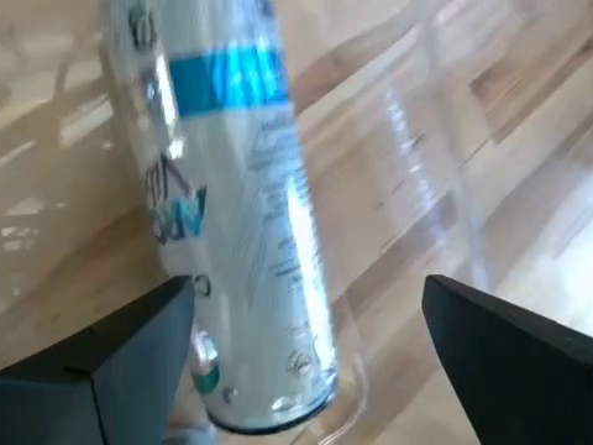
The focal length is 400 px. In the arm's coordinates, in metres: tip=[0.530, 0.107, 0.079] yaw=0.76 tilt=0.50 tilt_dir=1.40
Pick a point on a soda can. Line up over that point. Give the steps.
Soda can: at (232, 210)
Spot straight below the gripper: (292, 281)
Error right in the image ≈ -0.018 m
Error up in the image ≈ 0.021 m
Image right, in the arm's axes = (cos(yaw), sin(yaw)) = (cos(0.76), sin(0.76)) = (0.725, 0.689)
Image up, in the arm's axes = (-sin(yaw), cos(yaw)) = (-0.689, 0.725)
Move = error right · image right + error up · image up = -0.018 · (0.725, 0.689) + 0.021 · (-0.689, 0.725) = (-0.028, 0.003) m
Goal = tip + move = (0.530, 0.107) + (-0.028, 0.003) = (0.502, 0.110) m
Distance to move = √((-0.028)² + 0.003²) = 0.028 m
Lined up already (within 0.02 m)? 0.028 ≥ 0.02, so no
